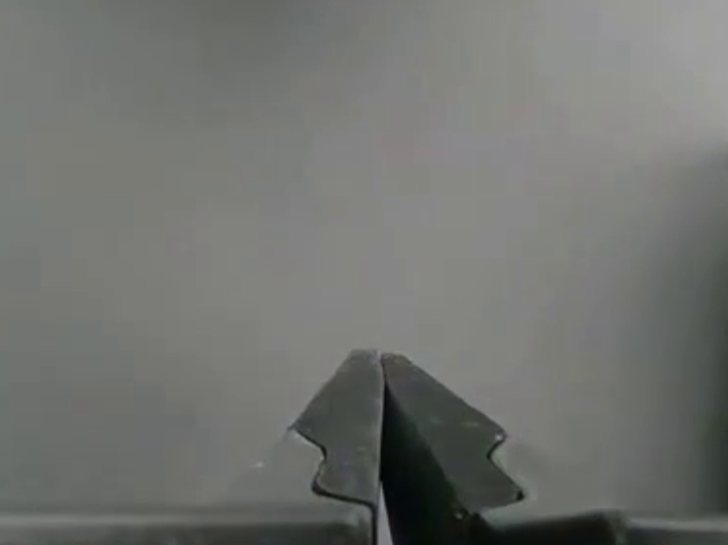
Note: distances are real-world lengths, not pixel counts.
Measure point 115,6 to point 247,315, straight line.
Roughly 4.8 in.
Measure point 92,406 to point 226,156, straight line.
Roughly 3.9 in.
Measure point 680,478 to point 230,239, straight line.
Roughly 8.2 in.
I'm trying to tell which is farther from the camera, point 680,478 or point 230,239.
Point 680,478.
